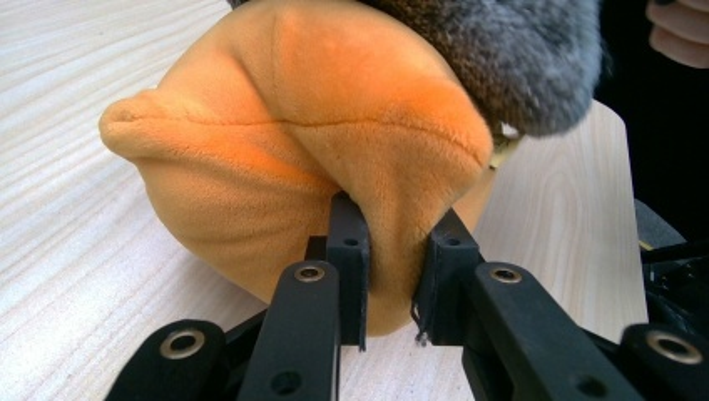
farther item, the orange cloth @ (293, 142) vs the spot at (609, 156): spot at (609, 156)
